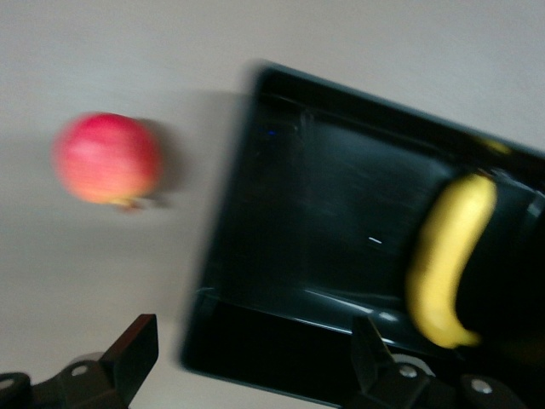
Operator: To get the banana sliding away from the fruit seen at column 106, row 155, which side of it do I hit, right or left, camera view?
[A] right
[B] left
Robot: B
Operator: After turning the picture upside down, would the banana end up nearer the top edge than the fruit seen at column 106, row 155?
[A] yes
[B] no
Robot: A
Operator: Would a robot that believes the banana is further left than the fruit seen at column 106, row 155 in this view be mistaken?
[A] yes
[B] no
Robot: A
